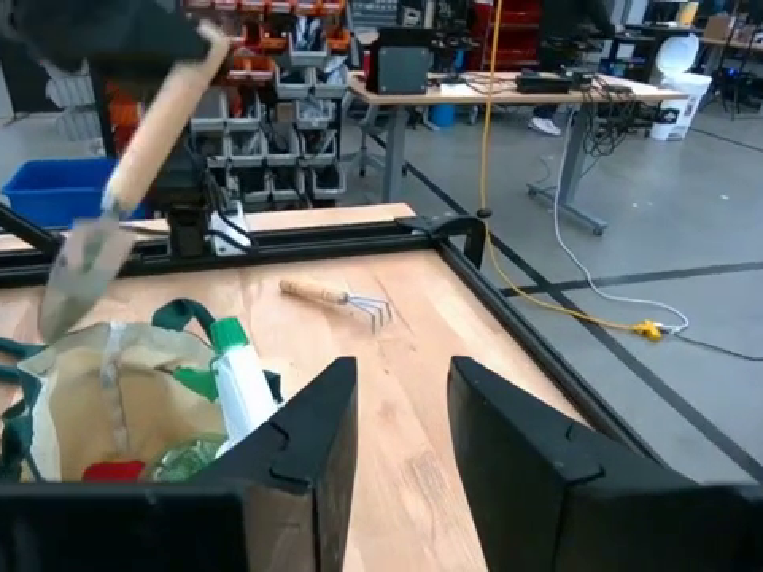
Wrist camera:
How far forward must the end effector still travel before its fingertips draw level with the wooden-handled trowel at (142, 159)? 15.3cm.
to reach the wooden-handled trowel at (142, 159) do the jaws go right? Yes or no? No.
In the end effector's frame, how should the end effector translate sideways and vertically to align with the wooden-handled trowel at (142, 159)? 11.0cm left / 2.8cm up.
